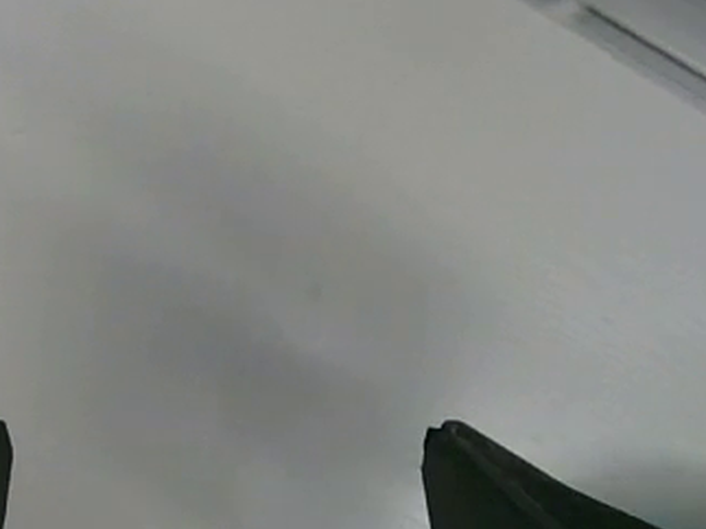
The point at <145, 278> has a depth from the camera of 34.7cm.
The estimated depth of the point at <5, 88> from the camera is 35.8cm.
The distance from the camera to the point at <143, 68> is 35.9cm.
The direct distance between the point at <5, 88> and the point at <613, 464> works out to 29.1cm.
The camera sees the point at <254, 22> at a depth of 36.1cm.
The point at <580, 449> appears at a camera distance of 33.8cm.
